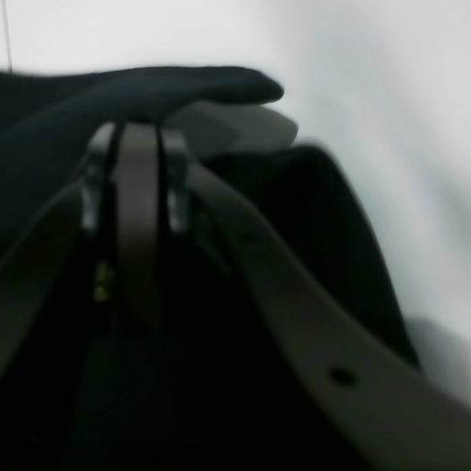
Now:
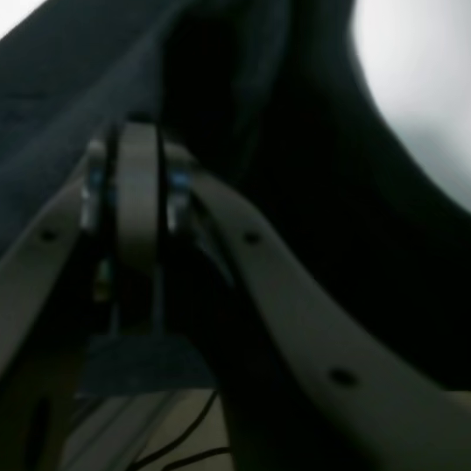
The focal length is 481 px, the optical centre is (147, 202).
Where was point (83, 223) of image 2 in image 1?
on the gripper
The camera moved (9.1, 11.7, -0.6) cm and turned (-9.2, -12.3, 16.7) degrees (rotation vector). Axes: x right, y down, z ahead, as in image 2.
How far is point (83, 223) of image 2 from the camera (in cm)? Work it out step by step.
Match in image 1: it moves with the camera, so can't triangulate
Estimated depth ~ 8.9 cm
